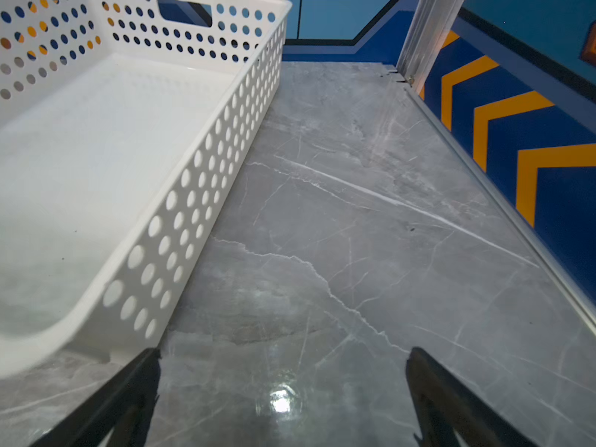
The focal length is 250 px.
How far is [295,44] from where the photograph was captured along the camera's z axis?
382mm

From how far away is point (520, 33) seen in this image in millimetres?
278

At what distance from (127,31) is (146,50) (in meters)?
0.024

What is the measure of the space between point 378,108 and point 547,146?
16.8 centimetres

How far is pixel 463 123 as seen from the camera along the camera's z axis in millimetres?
350

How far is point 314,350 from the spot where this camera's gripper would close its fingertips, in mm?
62

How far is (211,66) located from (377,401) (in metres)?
0.356

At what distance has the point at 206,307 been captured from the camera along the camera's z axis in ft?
0.513

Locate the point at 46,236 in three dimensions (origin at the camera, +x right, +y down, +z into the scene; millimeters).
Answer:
(-175, 9, 163)

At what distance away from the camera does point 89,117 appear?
9.28 inches

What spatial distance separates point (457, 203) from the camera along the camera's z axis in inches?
9.45

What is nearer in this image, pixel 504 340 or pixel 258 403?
pixel 258 403

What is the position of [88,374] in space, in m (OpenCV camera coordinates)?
(-0.114, 0.076, 0.130)

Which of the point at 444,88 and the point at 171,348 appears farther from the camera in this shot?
the point at 444,88

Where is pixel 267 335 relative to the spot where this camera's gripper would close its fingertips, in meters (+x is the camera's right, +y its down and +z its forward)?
(-0.014, 0.014, 0.057)

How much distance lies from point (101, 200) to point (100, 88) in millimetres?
162

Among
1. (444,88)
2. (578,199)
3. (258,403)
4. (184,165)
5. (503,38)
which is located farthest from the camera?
(444,88)

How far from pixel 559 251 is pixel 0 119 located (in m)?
0.530

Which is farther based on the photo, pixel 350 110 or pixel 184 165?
pixel 350 110

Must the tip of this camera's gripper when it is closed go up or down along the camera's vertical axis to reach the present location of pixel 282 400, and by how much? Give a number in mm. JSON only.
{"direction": "down", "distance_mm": 40}

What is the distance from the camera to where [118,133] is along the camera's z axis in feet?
0.755

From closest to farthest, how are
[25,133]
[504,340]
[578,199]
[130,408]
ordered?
[130,408], [504,340], [25,133], [578,199]

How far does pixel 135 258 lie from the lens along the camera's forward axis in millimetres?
92

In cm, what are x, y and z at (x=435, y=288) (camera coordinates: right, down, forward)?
(9.7, 4.3, 18.6)

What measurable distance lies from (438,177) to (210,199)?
22.2 centimetres

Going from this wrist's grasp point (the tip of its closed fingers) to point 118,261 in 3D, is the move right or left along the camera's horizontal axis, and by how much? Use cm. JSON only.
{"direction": "left", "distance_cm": 5.8}

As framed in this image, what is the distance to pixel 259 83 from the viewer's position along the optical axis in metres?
0.206
